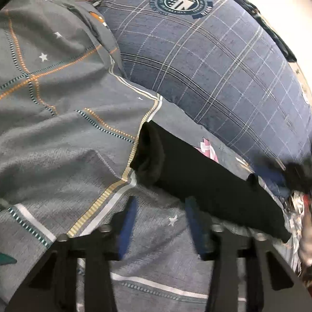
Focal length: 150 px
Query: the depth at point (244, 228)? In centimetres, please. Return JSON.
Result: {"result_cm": 22.0}
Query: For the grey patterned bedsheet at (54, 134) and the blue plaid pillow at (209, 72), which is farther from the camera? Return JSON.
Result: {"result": "blue plaid pillow"}
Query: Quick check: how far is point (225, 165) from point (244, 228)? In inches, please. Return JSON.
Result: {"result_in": 6.3}
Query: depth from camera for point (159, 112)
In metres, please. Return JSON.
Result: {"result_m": 0.288}
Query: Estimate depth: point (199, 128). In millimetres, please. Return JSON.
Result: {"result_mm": 364}
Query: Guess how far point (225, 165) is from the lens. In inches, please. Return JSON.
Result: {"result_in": 13.1}
